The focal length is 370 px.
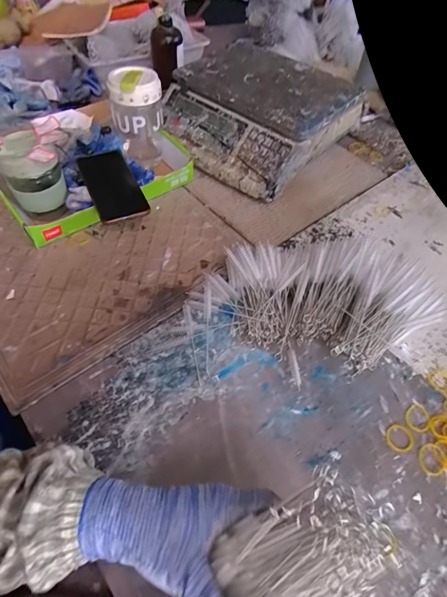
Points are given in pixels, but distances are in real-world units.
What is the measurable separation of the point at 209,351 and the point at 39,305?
0.242 metres

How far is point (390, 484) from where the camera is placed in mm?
388

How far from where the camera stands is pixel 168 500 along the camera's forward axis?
0.924 feet

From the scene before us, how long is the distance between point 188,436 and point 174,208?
383mm

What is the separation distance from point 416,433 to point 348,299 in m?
0.171

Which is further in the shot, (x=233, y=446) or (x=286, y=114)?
(x=286, y=114)

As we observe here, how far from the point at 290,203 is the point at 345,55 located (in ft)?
1.919

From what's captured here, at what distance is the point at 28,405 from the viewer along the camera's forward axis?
42.5cm

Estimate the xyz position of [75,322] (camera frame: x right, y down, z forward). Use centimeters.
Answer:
(-19.9, 3.2, 49.3)

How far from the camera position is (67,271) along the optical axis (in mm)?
541

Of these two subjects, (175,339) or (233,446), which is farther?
(175,339)

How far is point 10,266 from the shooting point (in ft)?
1.778

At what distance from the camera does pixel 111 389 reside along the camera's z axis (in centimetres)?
44.1

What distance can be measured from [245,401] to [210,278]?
17.5 cm

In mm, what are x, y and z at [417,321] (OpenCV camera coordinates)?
(246, 29, 463)

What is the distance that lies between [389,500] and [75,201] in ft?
1.874

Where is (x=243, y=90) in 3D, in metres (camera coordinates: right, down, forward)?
(0.034, -0.359, 0.633)

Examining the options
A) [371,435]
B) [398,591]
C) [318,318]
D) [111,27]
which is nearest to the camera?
[398,591]

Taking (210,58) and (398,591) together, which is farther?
(210,58)

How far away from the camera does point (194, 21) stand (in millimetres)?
1098

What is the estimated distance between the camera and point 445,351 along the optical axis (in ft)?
1.593

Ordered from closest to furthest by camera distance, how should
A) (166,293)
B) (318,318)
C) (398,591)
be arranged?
(398,591), (318,318), (166,293)

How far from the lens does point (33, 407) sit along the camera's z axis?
0.425m
